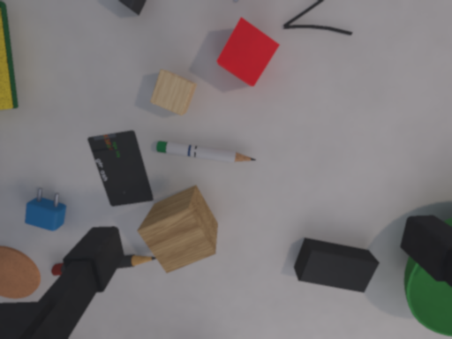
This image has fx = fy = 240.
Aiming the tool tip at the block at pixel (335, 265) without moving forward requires 0.115 m to the right and 0.145 m down.
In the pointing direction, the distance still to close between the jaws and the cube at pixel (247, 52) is 0.142 m.
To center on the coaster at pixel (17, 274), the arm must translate left.
